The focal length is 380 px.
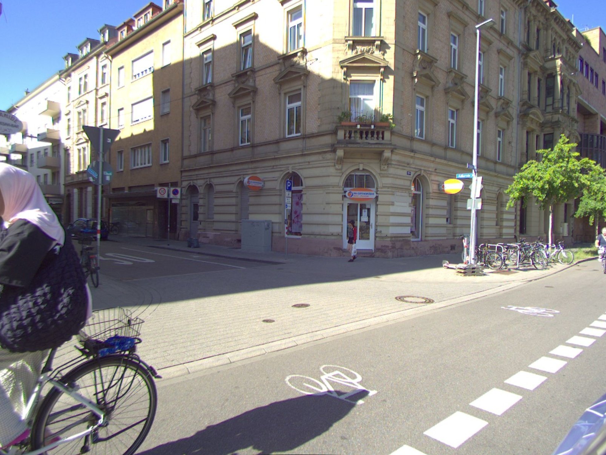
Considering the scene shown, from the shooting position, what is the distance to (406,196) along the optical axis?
55.5ft

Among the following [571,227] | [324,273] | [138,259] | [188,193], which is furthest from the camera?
[571,227]

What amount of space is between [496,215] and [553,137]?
31.5 feet

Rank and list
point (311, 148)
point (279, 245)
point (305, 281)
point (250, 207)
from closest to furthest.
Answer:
point (305, 281), point (311, 148), point (279, 245), point (250, 207)

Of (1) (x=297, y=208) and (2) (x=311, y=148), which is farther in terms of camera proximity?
(1) (x=297, y=208)

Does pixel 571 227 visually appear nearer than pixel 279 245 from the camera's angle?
No

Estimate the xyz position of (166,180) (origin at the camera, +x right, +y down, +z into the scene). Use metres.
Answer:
(-9.13, -3.02, 24.99)

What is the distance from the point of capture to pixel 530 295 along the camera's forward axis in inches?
342

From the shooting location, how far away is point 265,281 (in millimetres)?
9836

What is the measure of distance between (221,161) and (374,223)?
9349 millimetres

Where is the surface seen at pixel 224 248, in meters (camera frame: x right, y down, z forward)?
(-4.00, 1.04, 19.13)

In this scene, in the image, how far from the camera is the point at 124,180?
95.2 ft

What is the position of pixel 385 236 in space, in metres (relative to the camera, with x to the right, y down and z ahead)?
(3.55, 0.38, 16.23)

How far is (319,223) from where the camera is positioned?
1667cm

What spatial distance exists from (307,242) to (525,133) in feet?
59.3

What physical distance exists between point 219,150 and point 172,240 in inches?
262

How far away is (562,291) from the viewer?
9.30m

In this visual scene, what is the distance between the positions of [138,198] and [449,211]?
21.3 m

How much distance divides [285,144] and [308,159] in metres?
1.75

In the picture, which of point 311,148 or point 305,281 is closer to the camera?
point 305,281

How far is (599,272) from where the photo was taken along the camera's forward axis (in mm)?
13817

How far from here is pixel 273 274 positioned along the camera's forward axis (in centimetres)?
1107

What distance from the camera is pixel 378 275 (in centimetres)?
1128
